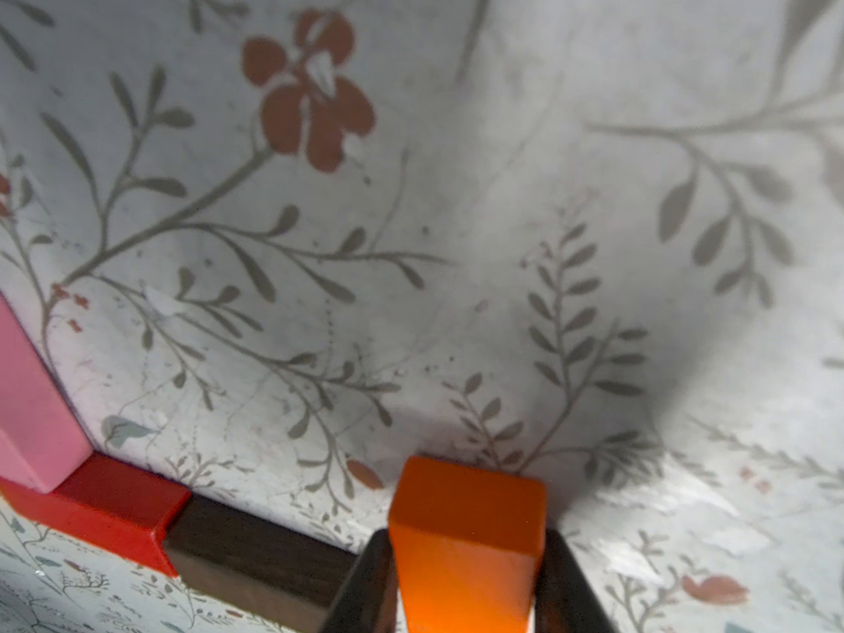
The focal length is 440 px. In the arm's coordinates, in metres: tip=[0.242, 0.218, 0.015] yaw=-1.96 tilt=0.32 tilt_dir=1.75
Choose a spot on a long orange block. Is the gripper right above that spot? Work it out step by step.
Long orange block: pixel (466, 555)
Going straight down, the gripper lands at: (479, 546)
Gap right in the picture ~ 0.000 m
Gap up in the picture ~ 0.011 m, ignoring height (the point only appears below the landing spot because of the viewpoint)
Picture right, in the arm's axes = (cos(yaw), sin(yaw)) = (cos(-1.96), sin(-1.96)) = (-0.379, -0.925)
Picture up, in the arm's axes = (-sin(yaw), cos(yaw)) = (0.925, -0.379)
Move = gap right * picture right + gap up * picture up = 0.000 * (-0.379, -0.925) + 0.011 * (0.925, -0.379) = (0.010, -0.004) m
Goal = tip + move = (0.242, 0.218) + (0.010, -0.004) = (0.252, 0.214) m
Length of the move = sqrt(0.010**2 + (-0.004)**2) = 0.011 m
Lined up (within 0.02 m)? 0.011 < 0.02, so yes
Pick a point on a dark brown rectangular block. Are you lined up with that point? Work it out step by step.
Dark brown rectangular block: pixel (256, 562)
Going straight down, the gripper lands at: (479, 546)
Gap right in the picture ~ -0.065 m
Gap up in the picture ~ -0.036 m
Picture right, in the arm's axes = (cos(yaw), sin(yaw)) = (cos(-1.96), sin(-1.96)) = (-0.379, -0.925)
Picture up, in the arm's axes = (-sin(yaw), cos(yaw)) = (0.925, -0.379)
Move = gap right * picture right + gap up * picture up = -0.065 * (-0.379, -0.925) + (-0.036) * (0.925, -0.379) = (-0.009, 0.074) m
Goal = tip + move = (0.242, 0.218) + (-0.009, 0.074) = (0.233, 0.292) m
Length of the move = sqrt((-0.009)**2 + 0.074**2) = 0.075 m
Lined up (within 0.02 m)? 0.075 >= 0.02, so no
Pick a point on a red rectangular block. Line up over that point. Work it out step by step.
Red rectangular block: pixel (94, 509)
Going straight down, the gripper lands at: (479, 546)
Gap right in the picture ~ -0.115 m
Gap up in the picture ~ -0.027 m, ignoring height (the point only appears above the landing spot because of the viewpoint)
Picture right, in the arm's axes = (cos(yaw), sin(yaw)) = (cos(-1.96), sin(-1.96)) = (-0.379, -0.925)
Picture up, in the arm's axes = (-sin(yaw), cos(yaw)) = (0.925, -0.379)
Move = gap right * picture right + gap up * picture up = -0.115 * (-0.379, -0.925) + (-0.027) * (0.925, -0.379) = (0.019, 0.117) m
Goal = tip + move = (0.242, 0.218) + (0.019, 0.117) = (0.261, 0.335) m
Length of the move = sqrt(0.019**2 + 0.117**2) = 0.119 m
Lined up to begin with (within 0.02 m)? 0.119 >= 0.02, so no
